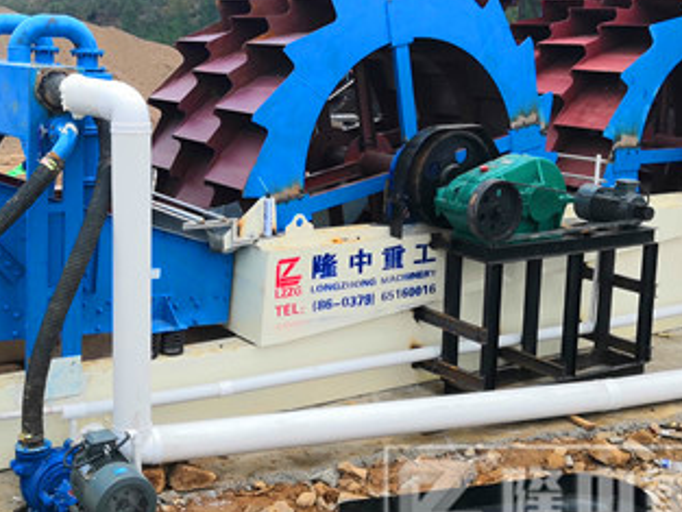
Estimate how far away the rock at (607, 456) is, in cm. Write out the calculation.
Edge pixels: (590, 449), (629, 460)
True size ≈ 23.8 cm
Size in the image = √((629 - 590)² + (460 - 449)²) = 41 px
Focal length ≈ 1020 px
Depth = focal length · true size / size in the image = 1020 · 23.8 / 41 = 592.1 cm
